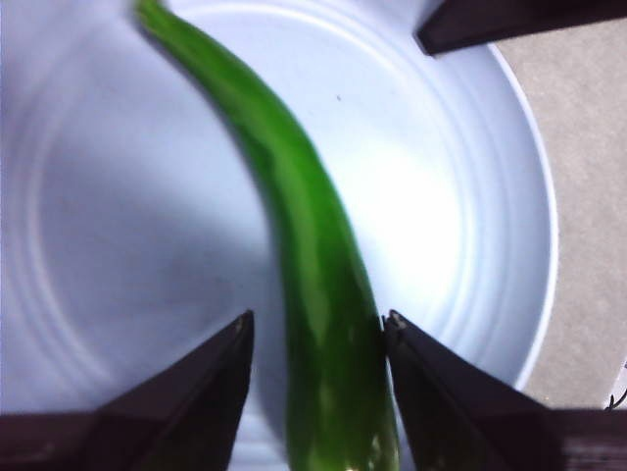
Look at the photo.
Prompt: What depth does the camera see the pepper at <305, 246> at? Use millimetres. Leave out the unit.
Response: 193

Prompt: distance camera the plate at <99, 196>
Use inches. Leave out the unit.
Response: 7.8

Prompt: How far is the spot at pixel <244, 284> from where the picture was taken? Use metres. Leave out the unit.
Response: 0.212

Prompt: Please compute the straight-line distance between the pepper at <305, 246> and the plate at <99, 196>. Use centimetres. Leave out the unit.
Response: 9.4

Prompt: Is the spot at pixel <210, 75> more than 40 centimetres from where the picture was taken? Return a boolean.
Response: False

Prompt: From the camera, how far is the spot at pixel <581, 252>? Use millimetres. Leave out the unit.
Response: 272

